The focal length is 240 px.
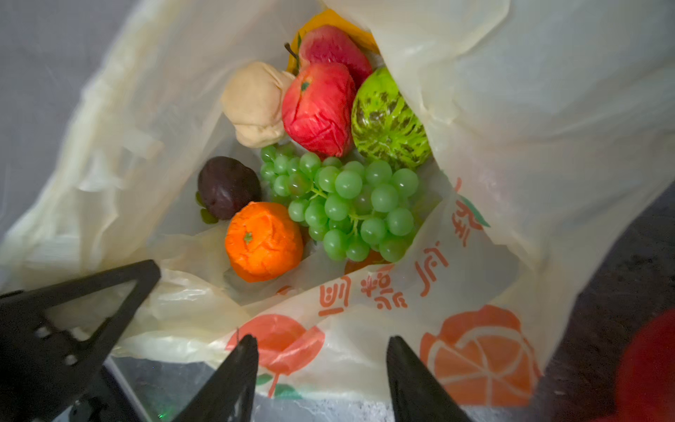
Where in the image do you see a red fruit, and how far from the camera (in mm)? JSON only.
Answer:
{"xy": [320, 109], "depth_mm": 175}

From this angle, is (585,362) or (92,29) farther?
(92,29)

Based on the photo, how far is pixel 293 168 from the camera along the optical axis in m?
0.195

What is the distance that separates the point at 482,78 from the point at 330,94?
108 mm

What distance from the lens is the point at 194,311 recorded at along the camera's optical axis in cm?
17.4

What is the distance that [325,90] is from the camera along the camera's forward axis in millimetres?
175

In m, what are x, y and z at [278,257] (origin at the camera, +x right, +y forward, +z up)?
(-0.037, 0.190, -0.035)

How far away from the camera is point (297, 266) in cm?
20.4

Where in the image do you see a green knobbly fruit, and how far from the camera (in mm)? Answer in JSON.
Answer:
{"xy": [389, 120], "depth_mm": 157}

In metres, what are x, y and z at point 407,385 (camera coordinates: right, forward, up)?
(0.025, 0.071, -0.050)

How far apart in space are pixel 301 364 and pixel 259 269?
3.21 inches

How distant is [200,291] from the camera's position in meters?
0.179

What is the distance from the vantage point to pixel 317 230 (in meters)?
0.183

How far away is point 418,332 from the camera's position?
120mm

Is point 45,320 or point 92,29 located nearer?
point 45,320

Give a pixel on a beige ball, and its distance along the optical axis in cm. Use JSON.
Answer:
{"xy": [256, 102], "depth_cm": 19.5}

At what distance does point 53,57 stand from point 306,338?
487 millimetres

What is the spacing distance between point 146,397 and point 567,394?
37.9 cm

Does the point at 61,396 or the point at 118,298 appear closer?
the point at 61,396

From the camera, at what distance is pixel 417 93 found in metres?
0.110
